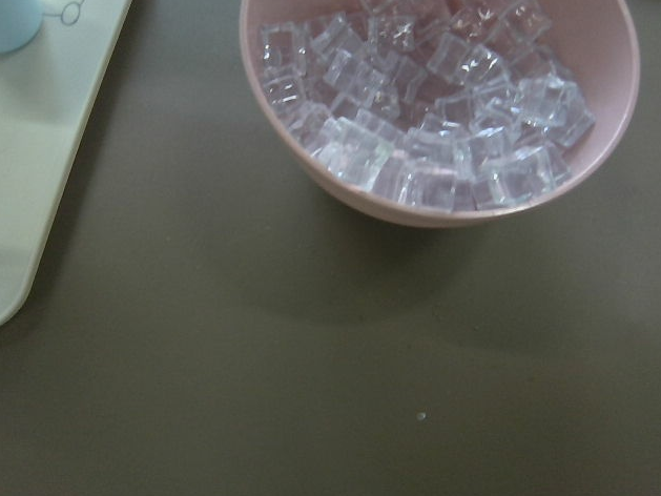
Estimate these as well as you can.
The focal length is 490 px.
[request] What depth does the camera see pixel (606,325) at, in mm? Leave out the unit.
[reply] 297
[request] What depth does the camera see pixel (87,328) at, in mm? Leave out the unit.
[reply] 279
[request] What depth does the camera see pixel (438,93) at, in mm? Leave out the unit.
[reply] 284
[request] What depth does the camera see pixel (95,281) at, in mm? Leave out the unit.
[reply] 287
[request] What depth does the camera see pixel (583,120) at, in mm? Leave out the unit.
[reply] 250
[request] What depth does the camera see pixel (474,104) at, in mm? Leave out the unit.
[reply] 271
